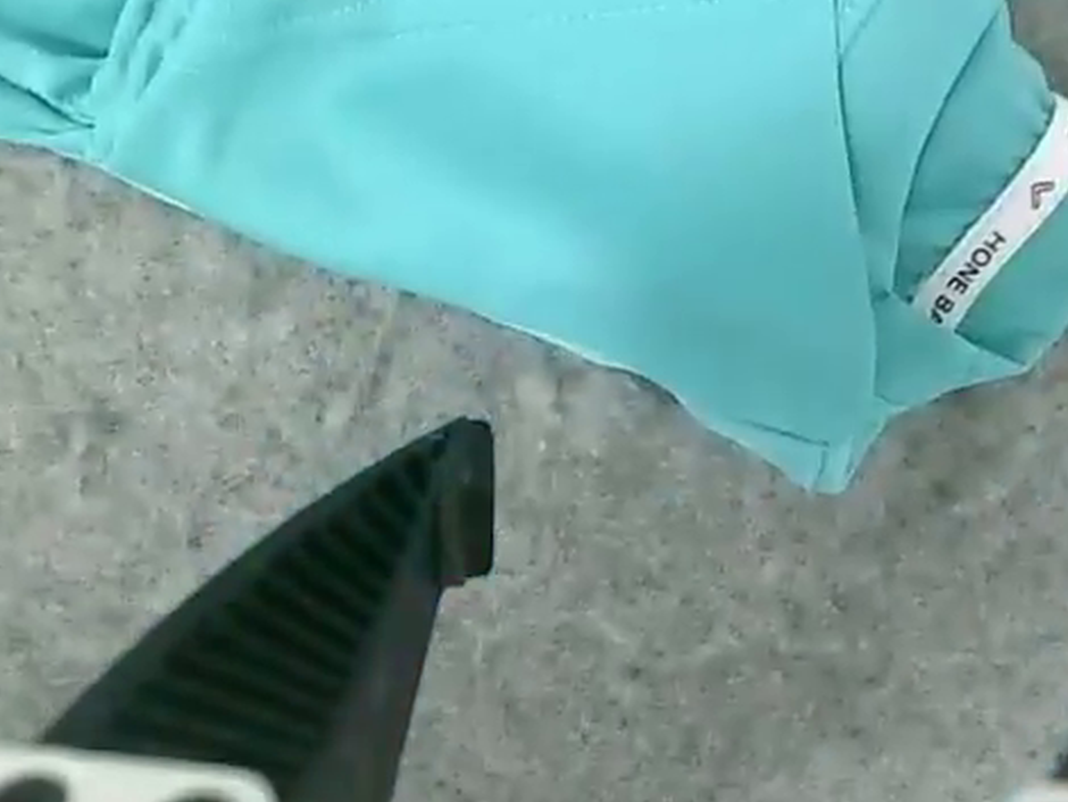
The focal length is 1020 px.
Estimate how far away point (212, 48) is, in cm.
17.6
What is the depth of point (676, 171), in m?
0.190
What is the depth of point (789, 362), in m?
0.198
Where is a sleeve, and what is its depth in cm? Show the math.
Pixel: (562, 126)
Opposite edges: (142, 186), (846, 162)
Size in pixels = √((846 - 142)² + (186 - 162)²) = 704 px
Physical size ≈ 12.8 cm
Distance from the camera = focal length · physical size / size in pixels = 1020 · 12.8 / 704 = 18.5 cm
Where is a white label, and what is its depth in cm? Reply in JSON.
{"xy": [1003, 216], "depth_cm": 19.3}
